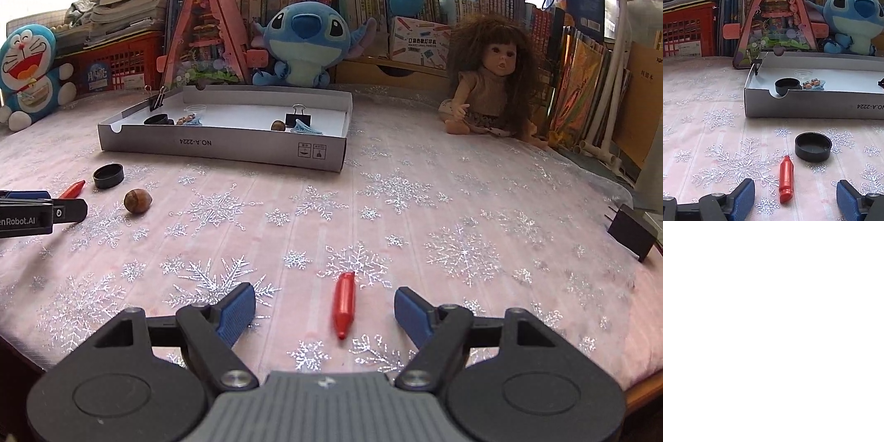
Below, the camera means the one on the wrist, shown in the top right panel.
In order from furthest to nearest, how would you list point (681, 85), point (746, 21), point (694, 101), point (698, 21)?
point (698, 21) → point (746, 21) → point (681, 85) → point (694, 101)

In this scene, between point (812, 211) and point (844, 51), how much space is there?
0.391 metres

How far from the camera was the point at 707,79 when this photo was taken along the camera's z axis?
15.47 inches

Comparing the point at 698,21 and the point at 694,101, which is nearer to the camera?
the point at 694,101

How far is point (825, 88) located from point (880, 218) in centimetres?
29.8

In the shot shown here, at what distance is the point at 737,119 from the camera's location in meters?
0.265

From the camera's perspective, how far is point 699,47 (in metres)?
0.535

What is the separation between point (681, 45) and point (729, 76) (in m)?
0.225

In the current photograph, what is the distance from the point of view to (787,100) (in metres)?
0.255

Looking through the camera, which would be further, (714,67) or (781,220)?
(714,67)

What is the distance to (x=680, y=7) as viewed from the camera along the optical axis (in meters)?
0.475

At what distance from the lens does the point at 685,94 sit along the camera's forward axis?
1.101 ft

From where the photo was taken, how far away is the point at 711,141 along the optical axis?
226mm

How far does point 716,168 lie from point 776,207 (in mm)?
65

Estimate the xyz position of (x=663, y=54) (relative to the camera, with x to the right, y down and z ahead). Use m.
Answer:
(-0.288, -0.148, 0.537)

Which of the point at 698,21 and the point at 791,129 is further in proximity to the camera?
the point at 698,21

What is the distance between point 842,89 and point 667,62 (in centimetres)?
40.4

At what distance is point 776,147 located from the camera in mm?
219

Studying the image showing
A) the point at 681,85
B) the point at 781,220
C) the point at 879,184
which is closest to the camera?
the point at 781,220

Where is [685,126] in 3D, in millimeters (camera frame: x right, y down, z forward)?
(-102, 17, 252)

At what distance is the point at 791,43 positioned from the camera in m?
0.469

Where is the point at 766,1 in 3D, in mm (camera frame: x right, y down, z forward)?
(-20, -227, 440)

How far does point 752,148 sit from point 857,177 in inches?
3.94
